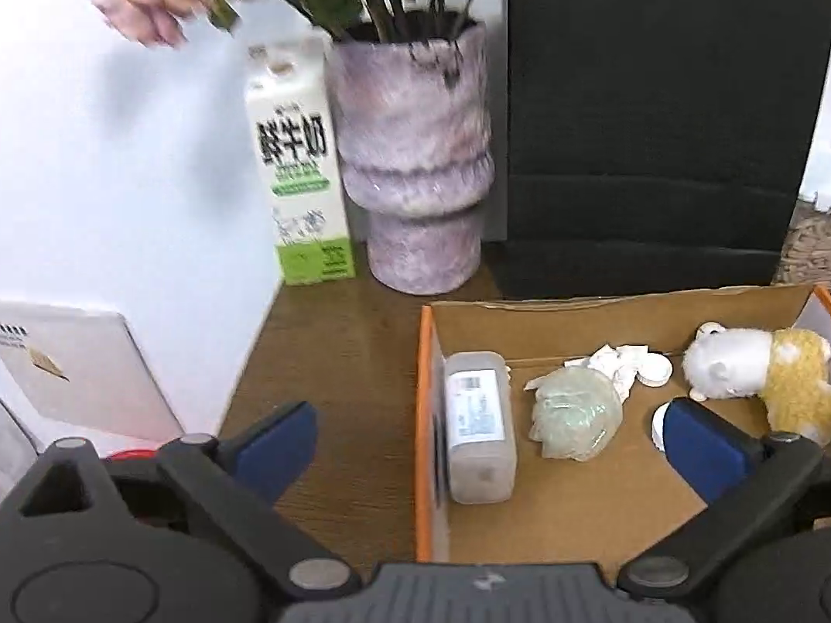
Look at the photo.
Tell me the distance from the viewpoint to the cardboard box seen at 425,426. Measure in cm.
32.7 centimeters
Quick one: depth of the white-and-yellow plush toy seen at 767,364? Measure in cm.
39.6 centimeters
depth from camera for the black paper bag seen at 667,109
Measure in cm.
42.0 centimeters
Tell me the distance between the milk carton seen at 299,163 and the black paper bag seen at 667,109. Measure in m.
0.307 meters
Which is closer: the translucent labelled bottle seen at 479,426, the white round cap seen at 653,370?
the translucent labelled bottle
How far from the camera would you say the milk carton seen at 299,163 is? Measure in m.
0.475 meters
